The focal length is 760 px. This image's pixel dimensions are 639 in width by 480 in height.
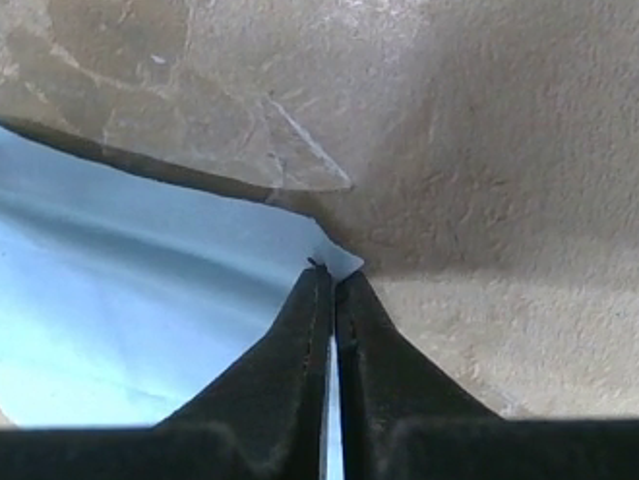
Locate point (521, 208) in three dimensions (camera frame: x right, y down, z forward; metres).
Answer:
(0.035, -0.006, 0.131)

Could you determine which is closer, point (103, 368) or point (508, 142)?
point (508, 142)

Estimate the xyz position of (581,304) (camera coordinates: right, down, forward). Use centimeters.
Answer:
(4.9, 1.2, 14.0)

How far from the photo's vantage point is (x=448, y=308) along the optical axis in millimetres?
154

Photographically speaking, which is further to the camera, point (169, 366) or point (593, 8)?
point (169, 366)

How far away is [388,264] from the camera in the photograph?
0.496 ft

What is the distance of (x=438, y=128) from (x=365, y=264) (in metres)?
0.037

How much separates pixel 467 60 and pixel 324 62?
2.4 cm

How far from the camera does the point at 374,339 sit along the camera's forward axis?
0.104 meters

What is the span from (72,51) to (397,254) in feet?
0.239

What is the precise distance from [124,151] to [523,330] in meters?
0.088

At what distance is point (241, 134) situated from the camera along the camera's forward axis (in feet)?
0.467

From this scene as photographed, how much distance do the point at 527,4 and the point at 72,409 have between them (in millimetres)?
186

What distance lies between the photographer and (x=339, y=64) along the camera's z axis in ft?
0.408

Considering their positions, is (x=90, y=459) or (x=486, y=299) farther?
(x=486, y=299)

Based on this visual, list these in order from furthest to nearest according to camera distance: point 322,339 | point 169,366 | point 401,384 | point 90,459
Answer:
1. point 169,366
2. point 322,339
3. point 401,384
4. point 90,459

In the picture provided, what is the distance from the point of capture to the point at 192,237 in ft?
0.528

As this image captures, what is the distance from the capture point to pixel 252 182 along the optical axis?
0.149 meters

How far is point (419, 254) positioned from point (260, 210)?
0.032 m

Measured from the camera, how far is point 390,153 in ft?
0.436

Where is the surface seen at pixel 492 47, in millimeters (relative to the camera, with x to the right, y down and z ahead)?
(26, -29, 113)

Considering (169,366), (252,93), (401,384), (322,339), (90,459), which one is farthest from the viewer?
(169,366)

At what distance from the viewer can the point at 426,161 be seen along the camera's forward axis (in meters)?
0.131
